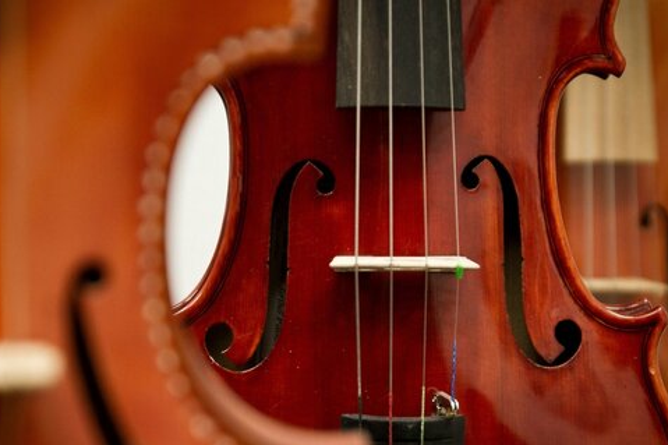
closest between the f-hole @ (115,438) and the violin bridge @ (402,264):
the f-hole
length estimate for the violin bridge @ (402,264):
4.7cm
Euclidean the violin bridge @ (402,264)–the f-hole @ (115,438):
14.5cm
